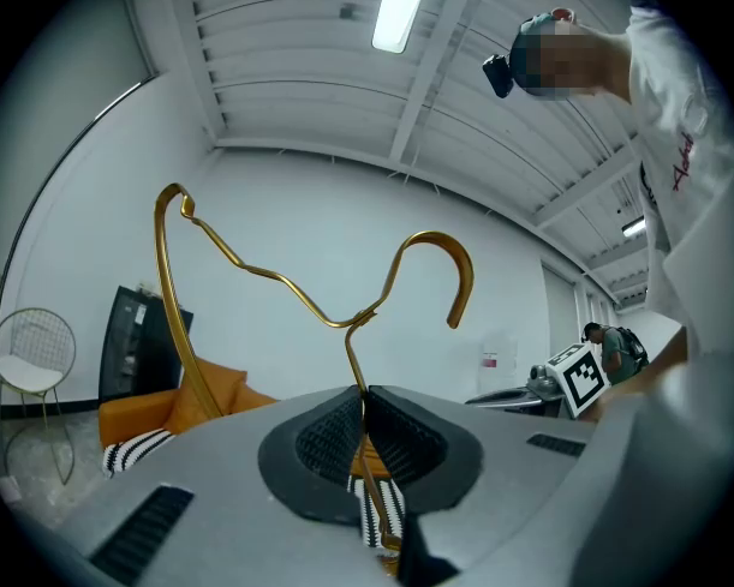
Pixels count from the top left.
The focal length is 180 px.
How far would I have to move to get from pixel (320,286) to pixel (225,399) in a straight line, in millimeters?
897 mm
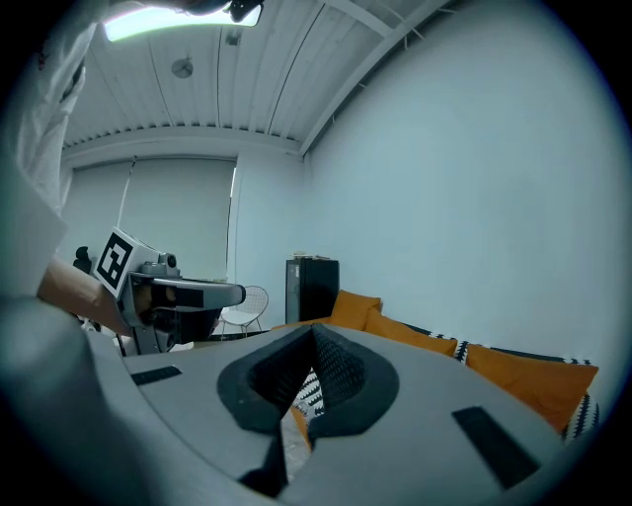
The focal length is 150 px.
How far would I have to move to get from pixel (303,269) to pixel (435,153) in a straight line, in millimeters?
1202 mm
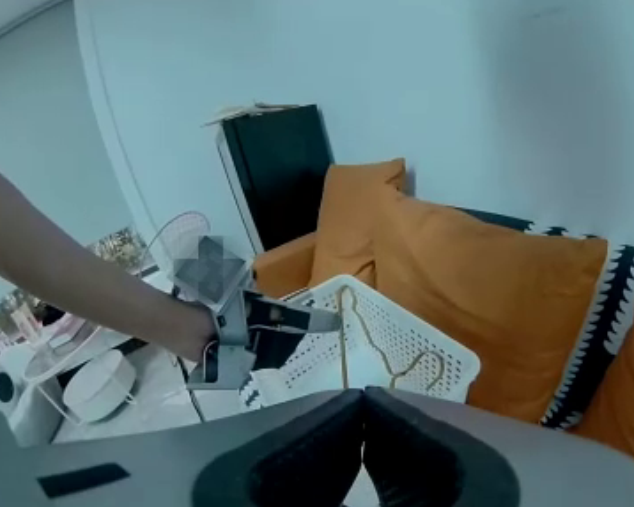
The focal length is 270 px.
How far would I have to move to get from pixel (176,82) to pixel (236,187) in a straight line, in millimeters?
968 mm
